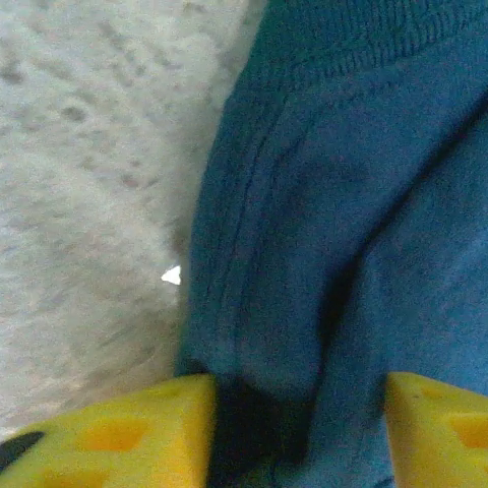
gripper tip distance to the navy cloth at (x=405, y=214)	4.8 cm.
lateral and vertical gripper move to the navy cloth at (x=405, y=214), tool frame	2.2 cm right, 4.2 cm up.
